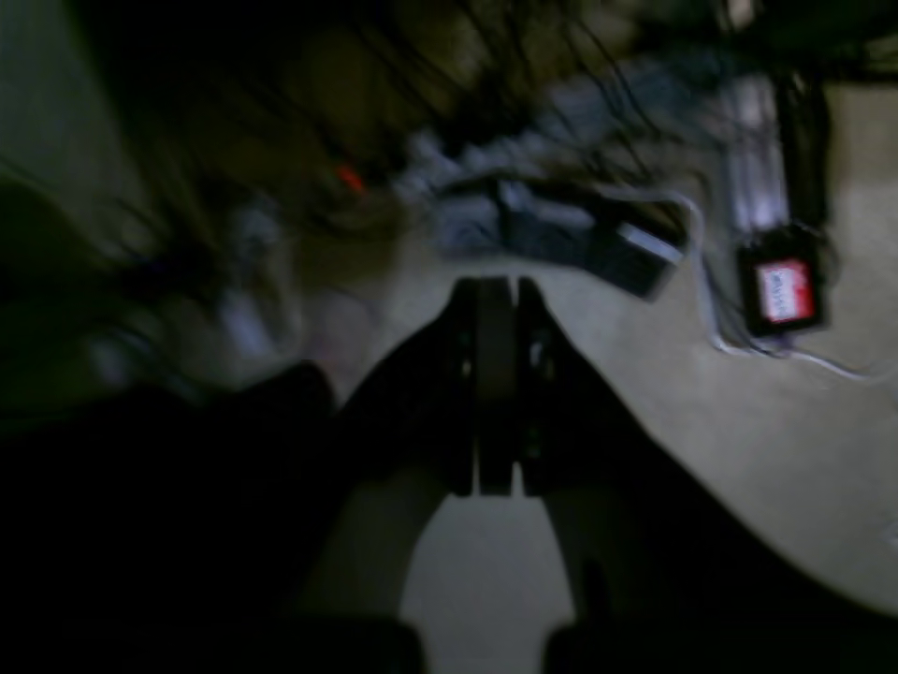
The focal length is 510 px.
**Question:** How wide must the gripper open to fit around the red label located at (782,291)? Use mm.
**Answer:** 67 mm

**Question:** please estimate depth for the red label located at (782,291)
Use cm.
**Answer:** 68 cm

